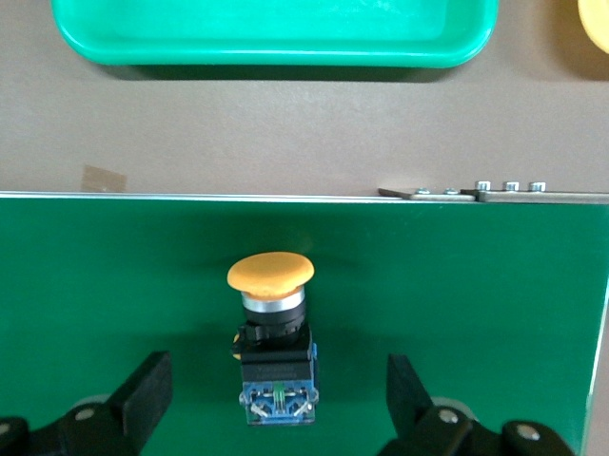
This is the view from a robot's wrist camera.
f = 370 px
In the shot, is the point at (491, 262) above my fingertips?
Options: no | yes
yes
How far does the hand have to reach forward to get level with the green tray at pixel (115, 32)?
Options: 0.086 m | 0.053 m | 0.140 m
0.086 m
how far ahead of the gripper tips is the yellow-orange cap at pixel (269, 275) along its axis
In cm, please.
0.6 cm.
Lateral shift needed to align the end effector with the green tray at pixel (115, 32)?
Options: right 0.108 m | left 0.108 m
left 0.108 m
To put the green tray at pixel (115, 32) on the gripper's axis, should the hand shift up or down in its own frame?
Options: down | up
up
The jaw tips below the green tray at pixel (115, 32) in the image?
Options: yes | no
yes
